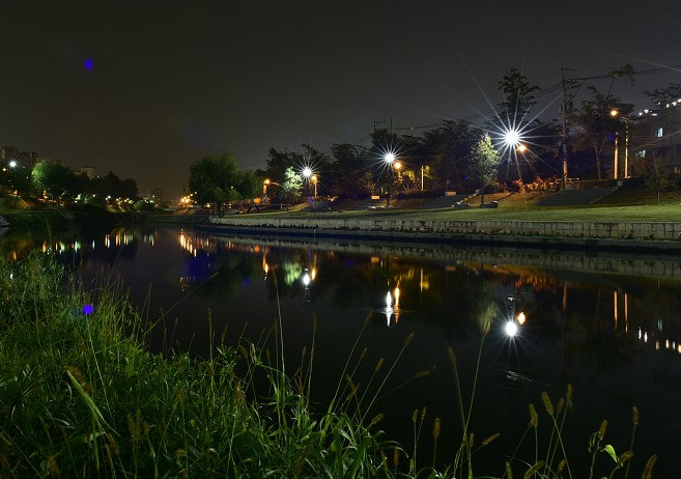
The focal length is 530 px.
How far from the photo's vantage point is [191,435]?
3576mm

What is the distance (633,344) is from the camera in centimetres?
1007

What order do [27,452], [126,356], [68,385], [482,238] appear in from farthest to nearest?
[482,238]
[126,356]
[68,385]
[27,452]

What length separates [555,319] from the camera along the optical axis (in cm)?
1225

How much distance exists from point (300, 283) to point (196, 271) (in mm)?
6197

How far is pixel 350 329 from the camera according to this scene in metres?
11.3

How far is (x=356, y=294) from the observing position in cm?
1591

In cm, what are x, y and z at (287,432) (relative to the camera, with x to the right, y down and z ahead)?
(-37, 133, 372)

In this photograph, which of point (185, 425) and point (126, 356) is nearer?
point (185, 425)

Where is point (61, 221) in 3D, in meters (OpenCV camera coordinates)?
(-35.44, -2.34, 66.35)

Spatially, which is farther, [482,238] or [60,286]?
[482,238]

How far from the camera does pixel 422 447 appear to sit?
569 cm

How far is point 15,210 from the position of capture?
6835 centimetres

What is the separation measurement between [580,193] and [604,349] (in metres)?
47.9

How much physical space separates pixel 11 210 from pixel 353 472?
77336mm

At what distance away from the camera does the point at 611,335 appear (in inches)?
424

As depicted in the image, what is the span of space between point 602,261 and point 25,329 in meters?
22.1

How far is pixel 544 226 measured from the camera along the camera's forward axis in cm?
3060

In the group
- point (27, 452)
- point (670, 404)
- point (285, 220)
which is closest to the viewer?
point (27, 452)

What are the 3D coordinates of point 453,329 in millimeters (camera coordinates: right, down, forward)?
(2384, 1886, 11385)

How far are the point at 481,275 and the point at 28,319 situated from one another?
52.3 ft

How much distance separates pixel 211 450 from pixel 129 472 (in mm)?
638

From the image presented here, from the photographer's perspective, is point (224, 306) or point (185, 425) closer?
point (185, 425)
